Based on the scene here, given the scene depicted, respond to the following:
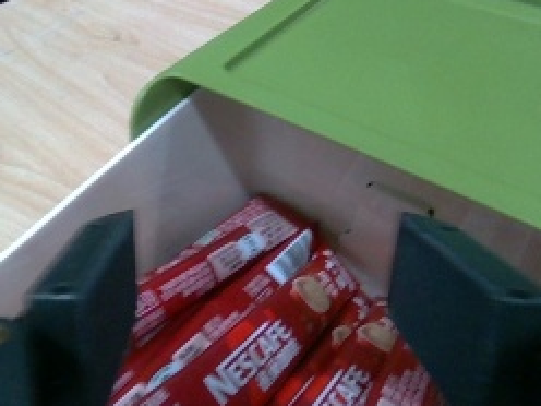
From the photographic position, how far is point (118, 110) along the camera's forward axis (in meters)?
0.340

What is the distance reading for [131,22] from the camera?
0.427 m

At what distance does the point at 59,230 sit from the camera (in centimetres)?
12.3

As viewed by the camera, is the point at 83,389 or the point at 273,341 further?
the point at 273,341

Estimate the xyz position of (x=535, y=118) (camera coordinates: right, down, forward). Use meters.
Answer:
(0.074, -0.023, 0.143)

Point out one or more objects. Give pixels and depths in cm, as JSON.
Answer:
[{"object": "red foil stick sachets", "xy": [269, 387], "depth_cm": 13.2}, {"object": "white open drawer", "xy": [169, 171], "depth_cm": 15.6}]

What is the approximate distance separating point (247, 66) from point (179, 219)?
6.0 cm

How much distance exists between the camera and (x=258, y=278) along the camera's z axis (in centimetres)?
17.2

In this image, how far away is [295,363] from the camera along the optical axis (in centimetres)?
14.4

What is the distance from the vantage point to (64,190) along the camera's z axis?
0.282 m

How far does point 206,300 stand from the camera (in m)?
0.157

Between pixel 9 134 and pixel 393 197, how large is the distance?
26.8cm

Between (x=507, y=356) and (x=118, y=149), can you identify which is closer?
(x=507, y=356)

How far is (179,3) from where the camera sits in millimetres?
456

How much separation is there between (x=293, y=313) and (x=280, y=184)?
65mm

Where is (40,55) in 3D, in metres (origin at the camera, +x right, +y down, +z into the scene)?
(-0.194, -0.124, 0.385)

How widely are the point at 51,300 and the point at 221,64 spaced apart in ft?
0.336

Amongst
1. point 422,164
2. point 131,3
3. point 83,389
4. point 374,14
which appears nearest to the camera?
point 83,389
